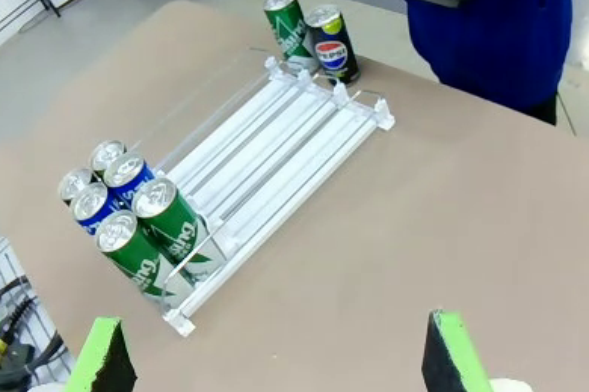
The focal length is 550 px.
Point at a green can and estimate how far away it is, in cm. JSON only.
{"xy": [165, 214], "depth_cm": 54.2}
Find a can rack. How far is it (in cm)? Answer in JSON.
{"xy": [274, 143], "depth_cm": 75.2}
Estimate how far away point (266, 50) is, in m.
0.927
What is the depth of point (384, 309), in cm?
53.9
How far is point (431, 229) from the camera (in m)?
0.584
